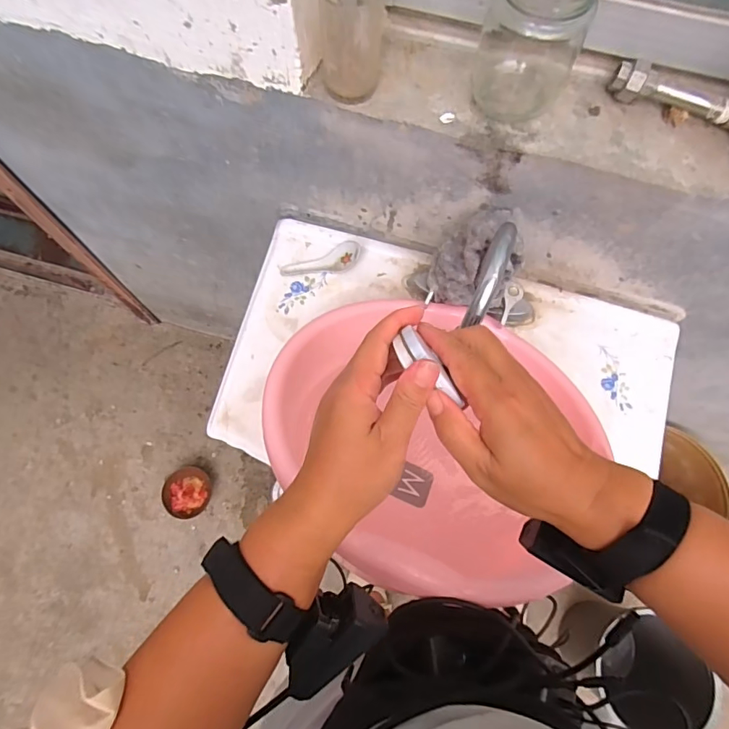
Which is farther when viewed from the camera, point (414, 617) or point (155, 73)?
point (155, 73)

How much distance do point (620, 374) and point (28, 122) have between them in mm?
925

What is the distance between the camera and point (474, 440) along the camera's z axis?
274mm

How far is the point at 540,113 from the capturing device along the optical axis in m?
0.48

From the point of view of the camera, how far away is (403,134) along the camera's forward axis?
0.50m

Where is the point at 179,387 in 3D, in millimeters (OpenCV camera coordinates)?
(-548, 68, 1383)

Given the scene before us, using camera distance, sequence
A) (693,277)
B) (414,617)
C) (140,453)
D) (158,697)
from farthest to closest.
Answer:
(140,453) → (693,277) → (414,617) → (158,697)

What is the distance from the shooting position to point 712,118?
0.47 metres

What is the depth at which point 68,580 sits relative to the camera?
1.25 metres

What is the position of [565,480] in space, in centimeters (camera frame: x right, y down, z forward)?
(11.5, 6.6, 26.7)

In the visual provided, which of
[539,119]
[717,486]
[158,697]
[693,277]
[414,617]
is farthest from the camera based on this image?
[717,486]

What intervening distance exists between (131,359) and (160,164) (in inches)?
35.28

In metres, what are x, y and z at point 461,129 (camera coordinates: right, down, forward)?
(0.100, -0.243, 0.484)

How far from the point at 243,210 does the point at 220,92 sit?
0.731 feet

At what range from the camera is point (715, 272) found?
22.47 inches

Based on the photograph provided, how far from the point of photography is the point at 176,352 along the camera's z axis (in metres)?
1.43

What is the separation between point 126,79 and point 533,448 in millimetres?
601

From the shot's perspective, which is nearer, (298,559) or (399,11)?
(298,559)

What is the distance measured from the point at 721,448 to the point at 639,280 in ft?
2.24

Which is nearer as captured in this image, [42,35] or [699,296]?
[42,35]

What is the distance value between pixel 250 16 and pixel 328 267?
320 millimetres

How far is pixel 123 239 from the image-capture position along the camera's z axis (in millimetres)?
966

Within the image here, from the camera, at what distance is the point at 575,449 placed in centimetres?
27.9
